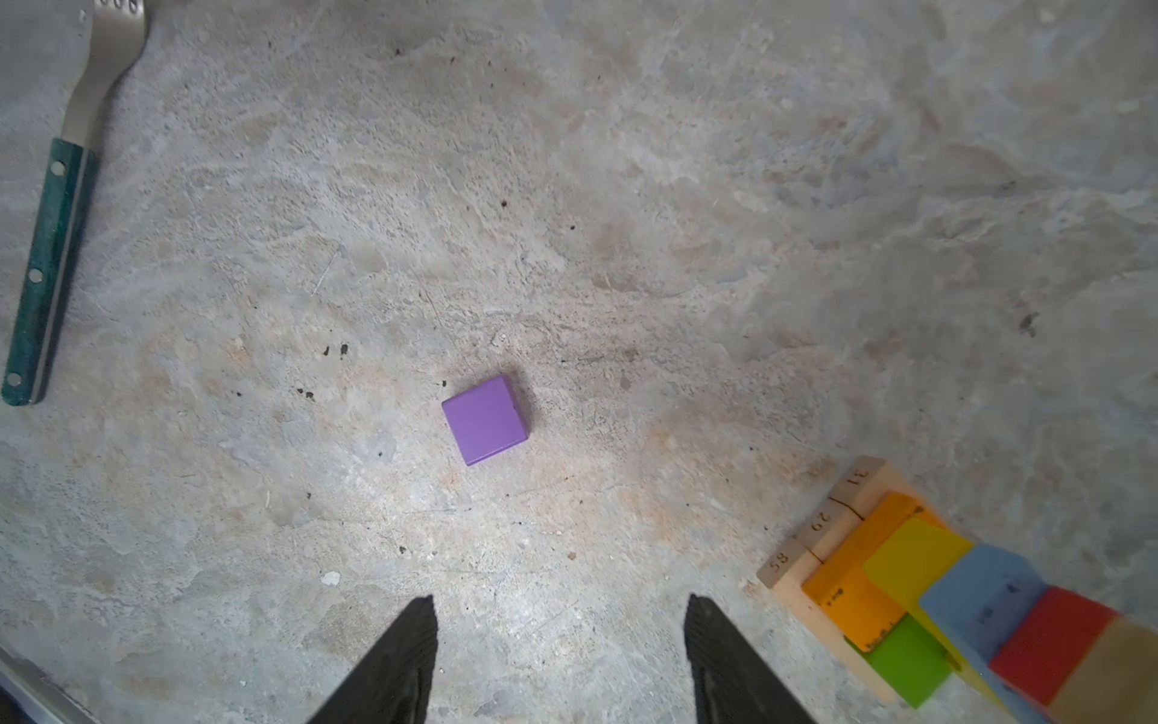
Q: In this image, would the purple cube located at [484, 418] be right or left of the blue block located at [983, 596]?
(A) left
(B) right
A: (A) left
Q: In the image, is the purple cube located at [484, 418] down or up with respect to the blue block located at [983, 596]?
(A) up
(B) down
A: (A) up
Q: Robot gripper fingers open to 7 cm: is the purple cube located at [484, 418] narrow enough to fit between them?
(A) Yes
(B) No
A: (A) Yes
